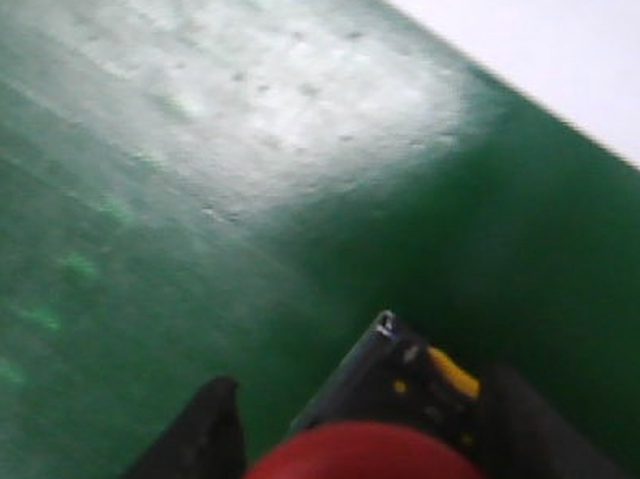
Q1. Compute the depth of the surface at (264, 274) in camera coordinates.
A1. 186mm.

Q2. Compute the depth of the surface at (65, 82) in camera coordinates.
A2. 188mm.

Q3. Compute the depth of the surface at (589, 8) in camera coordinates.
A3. 246mm.

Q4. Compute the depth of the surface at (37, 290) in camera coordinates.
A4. 191mm.

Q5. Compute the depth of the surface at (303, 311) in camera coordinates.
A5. 184mm.

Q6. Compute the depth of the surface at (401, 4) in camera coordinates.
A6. 249mm.

